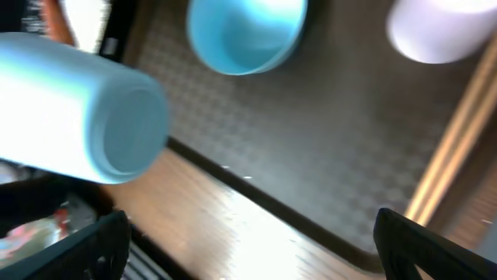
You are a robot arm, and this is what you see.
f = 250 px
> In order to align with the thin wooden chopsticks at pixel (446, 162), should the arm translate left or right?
That's right.
